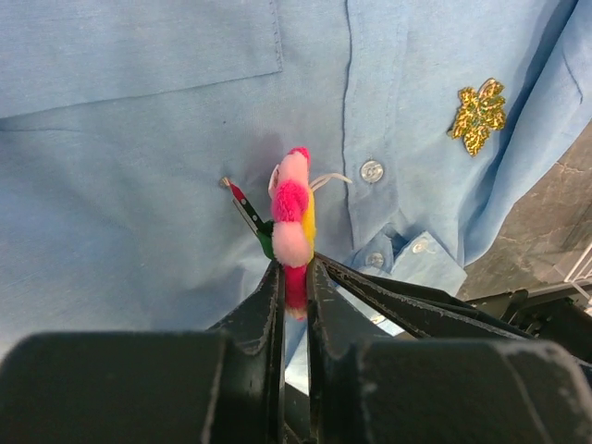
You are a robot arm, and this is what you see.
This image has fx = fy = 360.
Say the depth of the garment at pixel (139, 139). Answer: about 13.3 centimeters
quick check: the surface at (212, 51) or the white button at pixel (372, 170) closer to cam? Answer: the surface at (212, 51)
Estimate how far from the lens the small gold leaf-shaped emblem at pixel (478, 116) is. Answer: about 20.7 centimeters
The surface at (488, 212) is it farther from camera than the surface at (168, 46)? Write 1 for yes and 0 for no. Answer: 1
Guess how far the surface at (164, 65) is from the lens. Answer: about 12.4 centimeters
